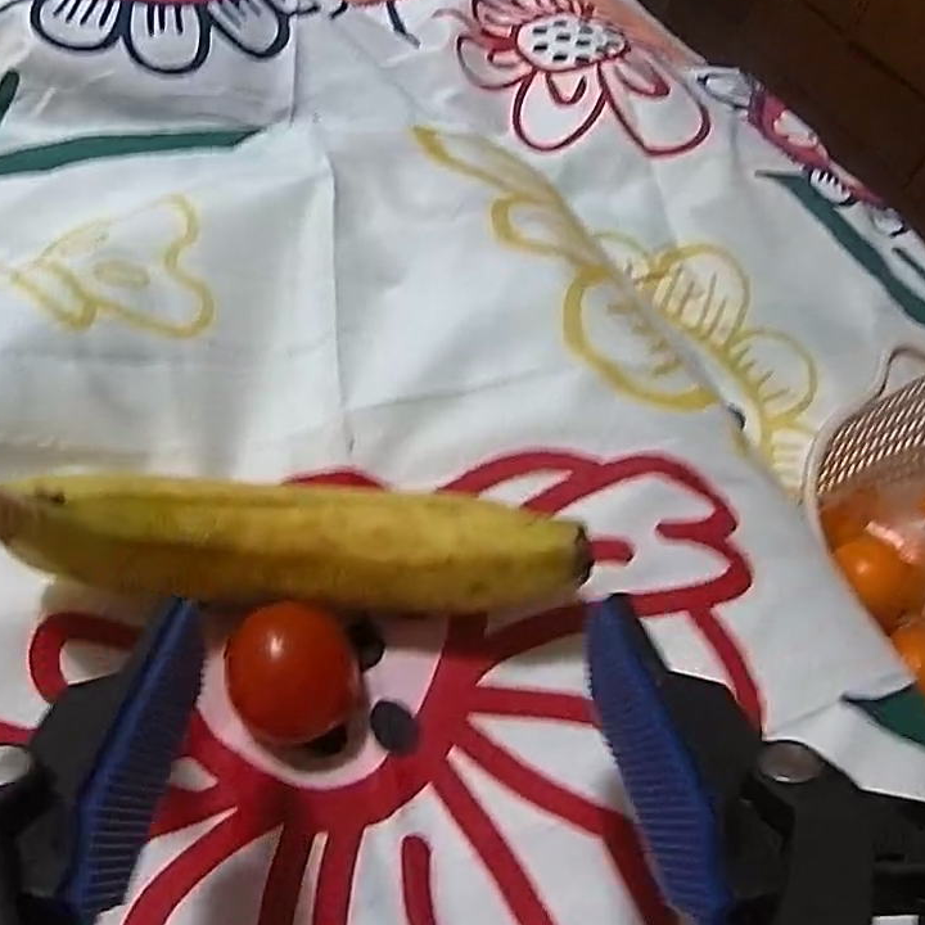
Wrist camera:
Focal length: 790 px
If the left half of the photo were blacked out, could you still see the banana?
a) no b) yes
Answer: a
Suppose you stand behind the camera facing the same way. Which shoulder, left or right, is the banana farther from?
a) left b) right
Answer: b
